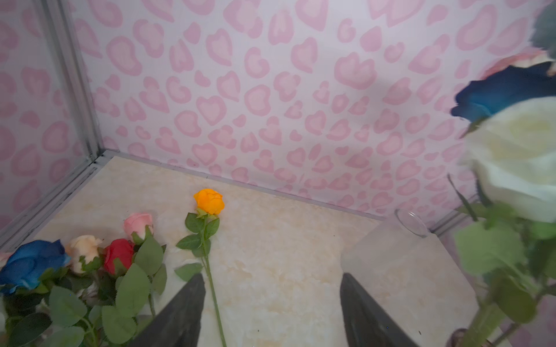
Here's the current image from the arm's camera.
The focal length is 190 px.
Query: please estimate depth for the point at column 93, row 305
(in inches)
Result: About 11.1 inches
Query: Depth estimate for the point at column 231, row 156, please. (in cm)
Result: About 57.4 centimetres
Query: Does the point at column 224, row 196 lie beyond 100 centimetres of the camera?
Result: Nope
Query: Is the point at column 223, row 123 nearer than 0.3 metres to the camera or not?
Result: Nope
